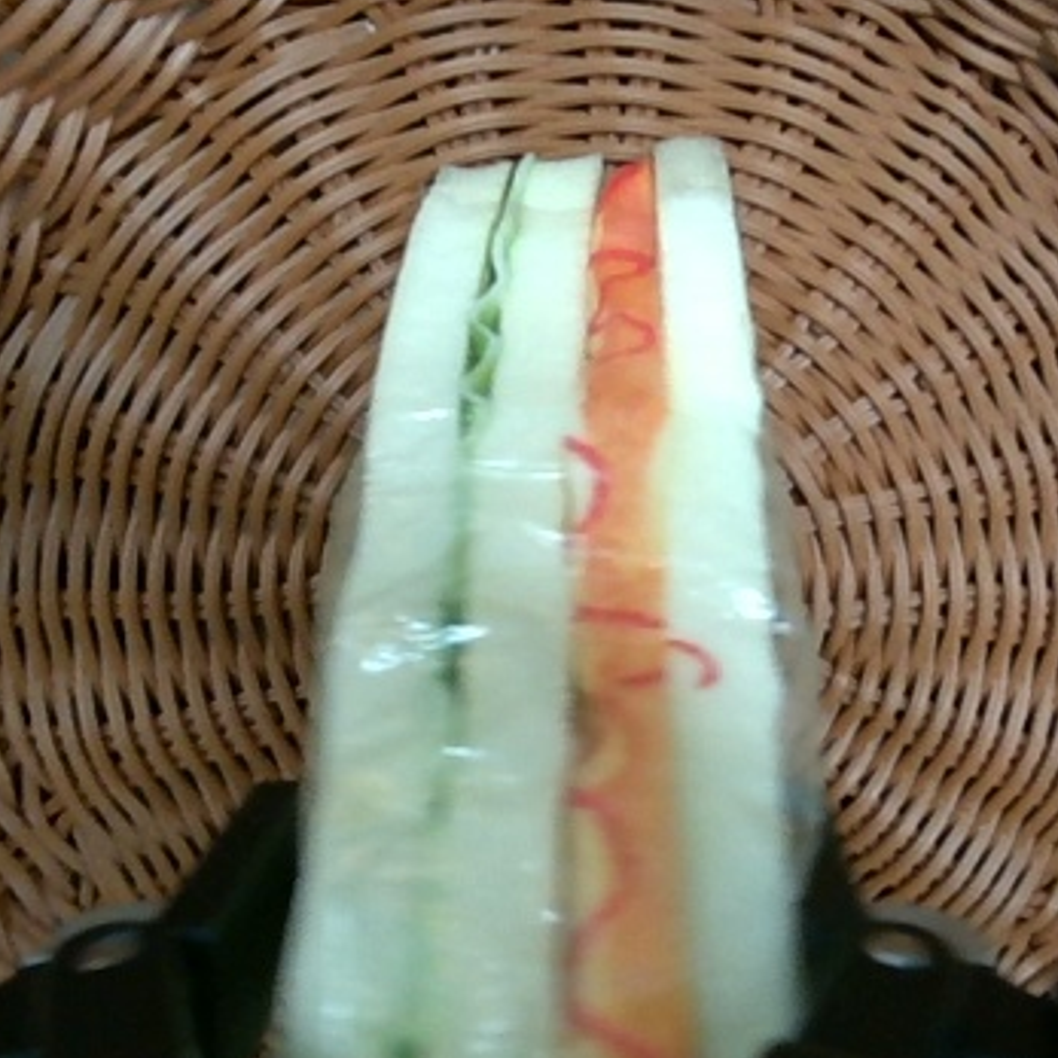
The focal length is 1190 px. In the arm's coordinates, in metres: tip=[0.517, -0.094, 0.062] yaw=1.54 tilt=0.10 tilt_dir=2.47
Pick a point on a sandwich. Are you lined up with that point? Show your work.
Sandwich: at (565, 629)
Going straight down, the gripper lands at: (545, 839)
Gap right in the picture ~ 0.003 m
Gap up in the picture ~ 0.036 m
Picture right, in the arm's axes = (cos(yaw), sin(yaw)) = (cos(1.54), sin(1.54)) = (0.031, 1.000)
Picture up, in the arm's axes = (-sin(yaw), cos(yaw)) = (-1.000, 0.031)
Move = gap right * picture right + gap up * picture up = 0.003 * (0.031, 1.000) + 0.036 * (-1.000, 0.031) = (-0.036, 0.004) m
New position = tip + move = (0.517, -0.094) + (-0.036, 0.004) = (0.481, -0.090) m
Distance to move = sqrt((-0.036)**2 + 0.004**2) = 0.036 m
Lined up (within 0.02 m)? 0.036 >= 0.02, so no
